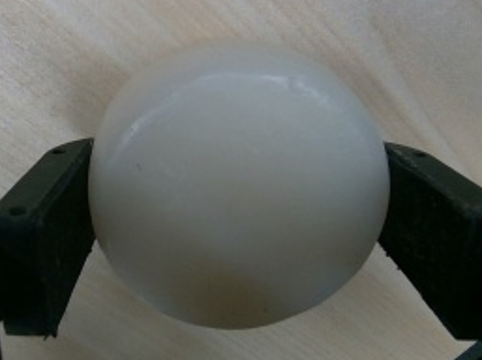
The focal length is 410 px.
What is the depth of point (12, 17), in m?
0.103
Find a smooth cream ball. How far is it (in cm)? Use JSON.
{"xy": [239, 182], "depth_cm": 7.1}
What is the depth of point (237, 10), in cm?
10.6
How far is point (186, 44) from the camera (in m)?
0.108
